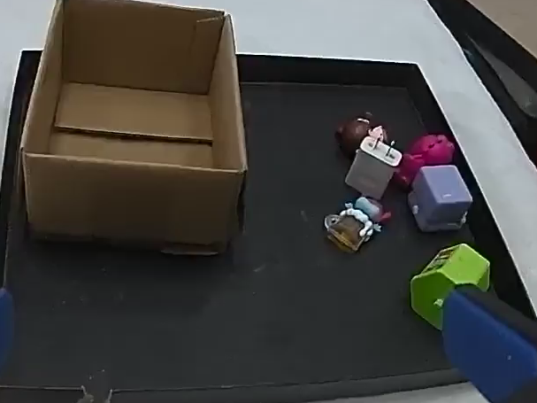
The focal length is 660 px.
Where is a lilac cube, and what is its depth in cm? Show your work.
Location: (438, 198)
Opposite edges: (428, 165), (449, 229)
Span in pixels = sqrt((449 - 428)^2 + (229 - 165)^2) = 67 px
Physical span: about 5.8 cm
Depth = focal length * physical span / span in pixels = 660 * 5.8 / 67 = 57.1 cm
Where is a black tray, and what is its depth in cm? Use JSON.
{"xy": [285, 318], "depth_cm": 47.2}
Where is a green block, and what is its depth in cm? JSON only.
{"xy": [452, 267], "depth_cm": 47.0}
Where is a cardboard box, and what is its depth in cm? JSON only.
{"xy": [133, 130], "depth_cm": 56.9}
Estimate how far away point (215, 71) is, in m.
0.579
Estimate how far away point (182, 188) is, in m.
0.435
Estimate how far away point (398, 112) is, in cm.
66.7
